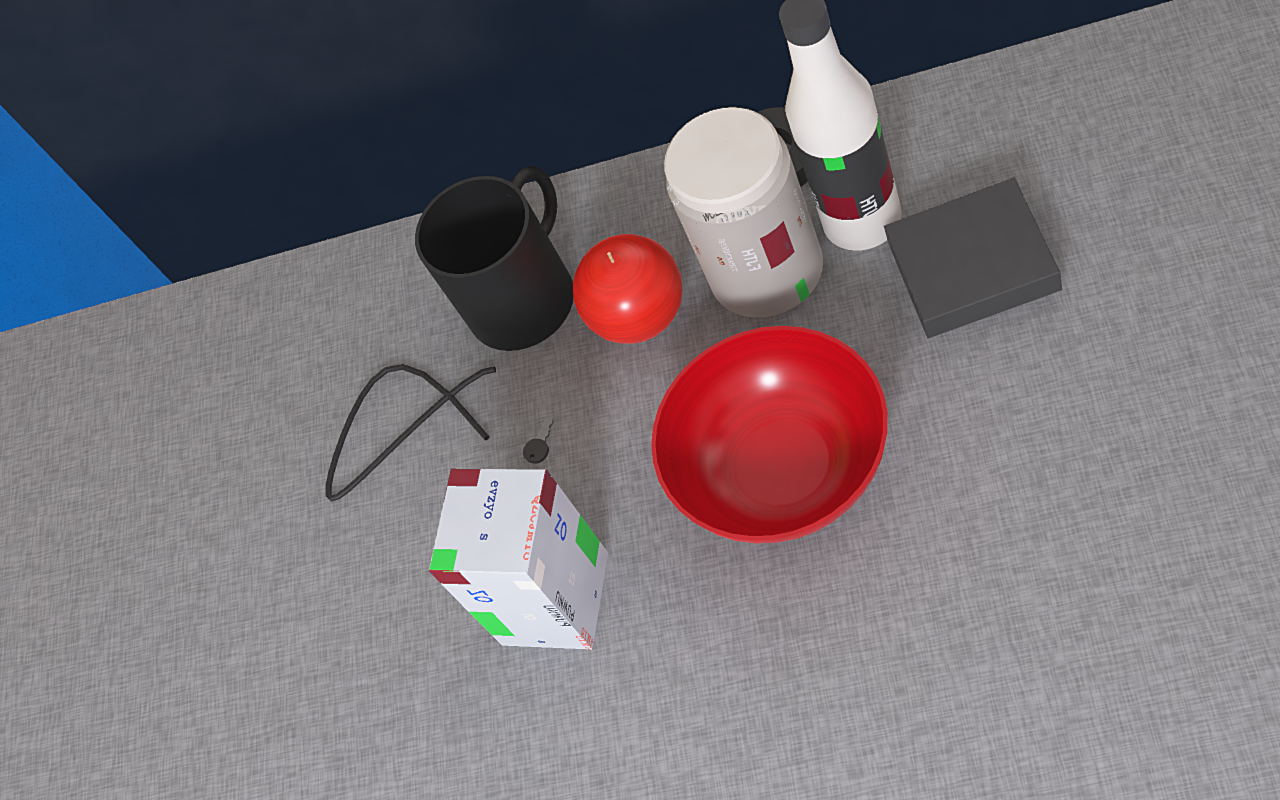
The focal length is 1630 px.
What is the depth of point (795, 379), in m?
1.16
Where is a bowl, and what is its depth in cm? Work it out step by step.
Location: (770, 434)
Edge pixels: (652, 434), (886, 434)
Size in pixels = 886 - 652 = 234 px
True size ≈ 16.0 cm
Distance = focal length × true size / size in pixels = 1630 × 16.0 / 234 = 111.5 cm
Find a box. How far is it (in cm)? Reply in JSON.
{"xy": [520, 558], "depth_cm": 101.3}
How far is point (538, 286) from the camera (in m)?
1.21
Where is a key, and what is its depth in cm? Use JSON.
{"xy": [538, 444], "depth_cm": 120.9}
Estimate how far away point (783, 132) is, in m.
1.27
